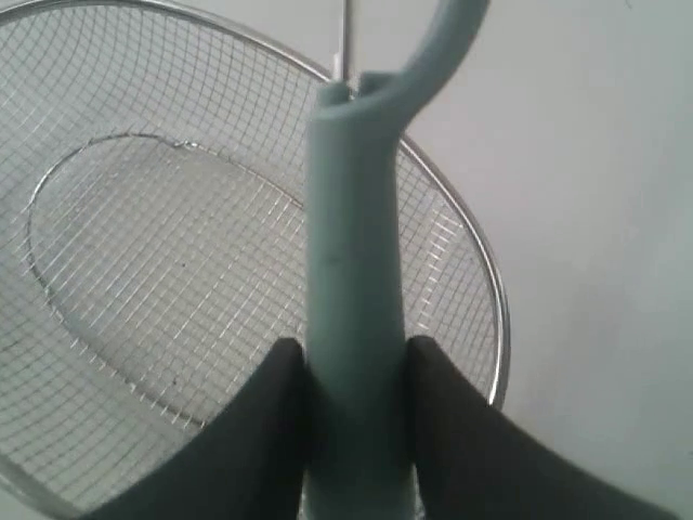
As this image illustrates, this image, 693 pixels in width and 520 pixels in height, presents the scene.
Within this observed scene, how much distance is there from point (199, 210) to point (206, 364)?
0.085 metres

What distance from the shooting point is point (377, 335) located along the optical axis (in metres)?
0.100

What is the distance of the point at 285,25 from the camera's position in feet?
1.143

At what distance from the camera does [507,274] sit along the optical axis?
30.7cm

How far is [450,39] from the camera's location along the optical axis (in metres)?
0.132

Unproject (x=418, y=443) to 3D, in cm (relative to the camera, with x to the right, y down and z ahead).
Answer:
(1.0, 3.0, 7.7)

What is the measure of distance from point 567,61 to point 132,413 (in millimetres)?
337

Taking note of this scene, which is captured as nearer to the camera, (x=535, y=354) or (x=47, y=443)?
(x=47, y=443)

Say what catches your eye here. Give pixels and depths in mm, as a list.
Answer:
- peeler [352,294]: 99 mm
- basket [142,249]: 292 mm

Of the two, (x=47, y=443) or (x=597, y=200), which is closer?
(x=47, y=443)

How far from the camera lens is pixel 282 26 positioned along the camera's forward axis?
348mm

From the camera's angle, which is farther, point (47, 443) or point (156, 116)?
point (156, 116)

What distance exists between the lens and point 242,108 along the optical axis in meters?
0.309

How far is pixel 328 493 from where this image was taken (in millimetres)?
64

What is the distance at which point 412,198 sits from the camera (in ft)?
0.963

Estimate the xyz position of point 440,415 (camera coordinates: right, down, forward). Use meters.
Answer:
(0.014, 0.027, 0.080)

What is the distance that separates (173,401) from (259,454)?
0.218 m

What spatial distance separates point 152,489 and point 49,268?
0.841ft
